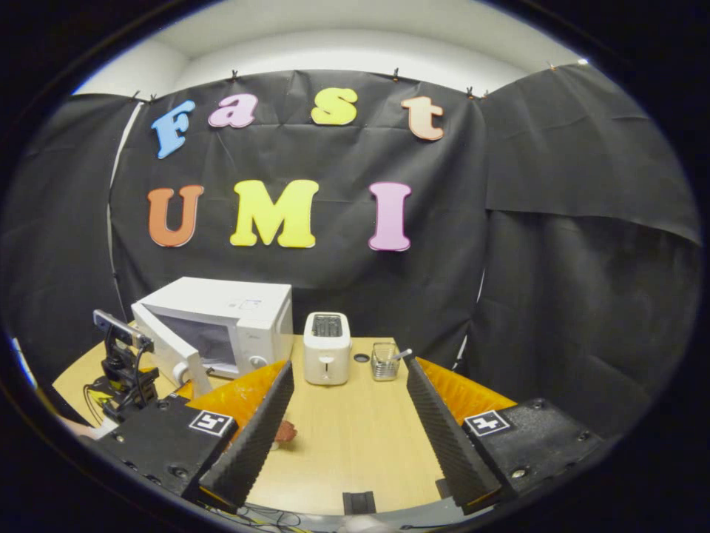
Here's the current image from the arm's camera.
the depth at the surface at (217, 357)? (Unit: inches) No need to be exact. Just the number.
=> 23
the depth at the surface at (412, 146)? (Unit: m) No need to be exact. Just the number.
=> 0.86
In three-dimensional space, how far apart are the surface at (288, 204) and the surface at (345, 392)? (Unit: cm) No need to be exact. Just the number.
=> 80
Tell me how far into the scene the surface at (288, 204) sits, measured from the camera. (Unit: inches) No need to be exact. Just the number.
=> 36
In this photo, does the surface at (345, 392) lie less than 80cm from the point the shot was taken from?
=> Yes
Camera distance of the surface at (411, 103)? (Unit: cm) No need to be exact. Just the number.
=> 80
